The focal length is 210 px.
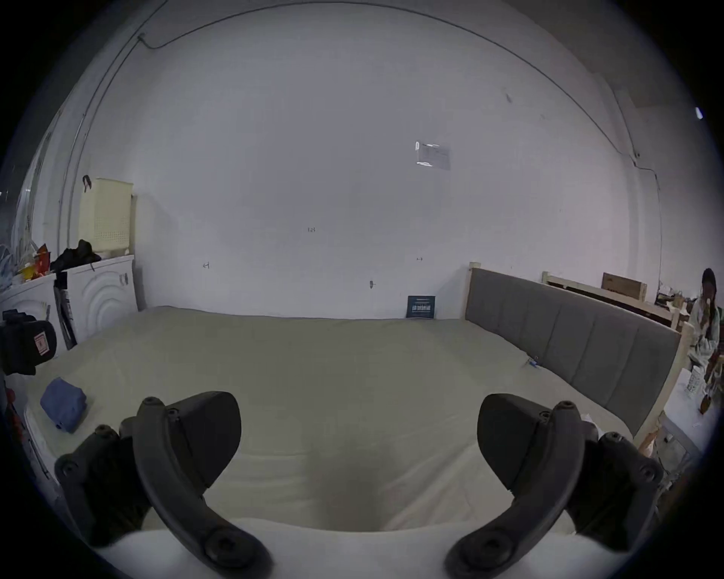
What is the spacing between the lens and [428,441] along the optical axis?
14.49 inches

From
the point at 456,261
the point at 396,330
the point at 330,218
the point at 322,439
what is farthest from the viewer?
the point at 456,261

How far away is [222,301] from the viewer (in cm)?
108.6

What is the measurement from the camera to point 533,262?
1.32 metres

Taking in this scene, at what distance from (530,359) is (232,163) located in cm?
170.7

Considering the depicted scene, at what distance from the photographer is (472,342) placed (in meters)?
0.83

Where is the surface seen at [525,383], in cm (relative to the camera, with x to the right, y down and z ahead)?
(51.9, 29.9, 50.9)

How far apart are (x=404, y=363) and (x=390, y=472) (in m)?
0.41

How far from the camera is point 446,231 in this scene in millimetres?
1179

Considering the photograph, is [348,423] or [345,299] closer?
[348,423]

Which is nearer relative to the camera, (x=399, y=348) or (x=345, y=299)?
(x=399, y=348)

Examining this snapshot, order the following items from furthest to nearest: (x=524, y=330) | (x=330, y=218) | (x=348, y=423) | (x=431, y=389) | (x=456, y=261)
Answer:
(x=456, y=261) > (x=330, y=218) > (x=524, y=330) > (x=431, y=389) > (x=348, y=423)

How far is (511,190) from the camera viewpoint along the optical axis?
3.862ft

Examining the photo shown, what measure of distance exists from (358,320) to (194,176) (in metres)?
1.31

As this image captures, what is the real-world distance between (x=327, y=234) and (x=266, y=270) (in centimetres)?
38.5

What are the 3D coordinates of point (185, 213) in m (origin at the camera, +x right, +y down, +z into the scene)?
(-1.065, -0.458, 0.948)

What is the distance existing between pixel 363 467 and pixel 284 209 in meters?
1.13

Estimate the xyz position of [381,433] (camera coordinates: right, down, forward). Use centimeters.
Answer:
(4.1, 31.1, 39.6)

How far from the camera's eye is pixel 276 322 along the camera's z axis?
1000 mm

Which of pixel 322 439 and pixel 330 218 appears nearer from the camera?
pixel 322 439

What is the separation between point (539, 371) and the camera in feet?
1.81

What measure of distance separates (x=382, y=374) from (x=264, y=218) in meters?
0.96

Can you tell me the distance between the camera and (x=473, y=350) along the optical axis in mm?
760
